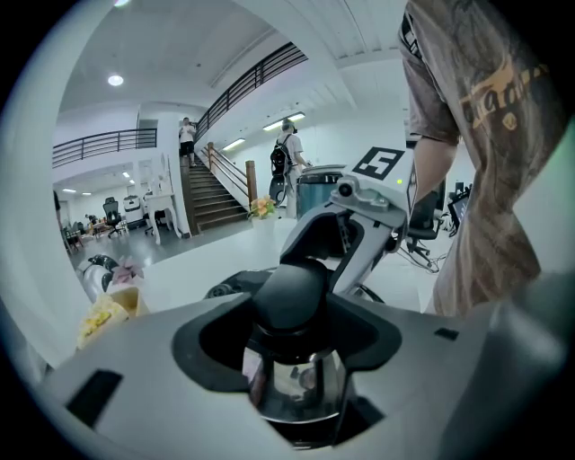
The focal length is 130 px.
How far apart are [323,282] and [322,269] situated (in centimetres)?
1.7

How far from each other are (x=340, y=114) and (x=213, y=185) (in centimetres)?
360.1

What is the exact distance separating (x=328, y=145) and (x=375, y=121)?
1140 mm

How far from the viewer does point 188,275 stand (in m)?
0.289

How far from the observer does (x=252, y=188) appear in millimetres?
2810

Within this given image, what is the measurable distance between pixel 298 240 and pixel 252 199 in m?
2.902

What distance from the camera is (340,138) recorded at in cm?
257.1

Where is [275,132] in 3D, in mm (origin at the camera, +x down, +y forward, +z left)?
(-2796, 3462, 359)

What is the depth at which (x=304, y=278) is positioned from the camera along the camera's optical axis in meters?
0.122

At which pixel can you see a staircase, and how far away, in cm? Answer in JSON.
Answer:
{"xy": [211, 202], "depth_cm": 282.0}

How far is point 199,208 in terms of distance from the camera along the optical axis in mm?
2504

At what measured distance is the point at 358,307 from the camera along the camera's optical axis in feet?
0.215

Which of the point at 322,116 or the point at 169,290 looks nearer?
the point at 169,290

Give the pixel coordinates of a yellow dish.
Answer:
[104,317]

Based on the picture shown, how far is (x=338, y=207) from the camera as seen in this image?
0.587 ft

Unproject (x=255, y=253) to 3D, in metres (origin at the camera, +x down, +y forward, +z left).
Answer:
(0.076, 0.389, 0.095)

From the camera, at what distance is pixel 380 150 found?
142mm

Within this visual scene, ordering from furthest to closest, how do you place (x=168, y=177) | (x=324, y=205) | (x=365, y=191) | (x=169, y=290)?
(x=168, y=177) → (x=169, y=290) → (x=324, y=205) → (x=365, y=191)

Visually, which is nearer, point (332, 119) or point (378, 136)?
point (378, 136)
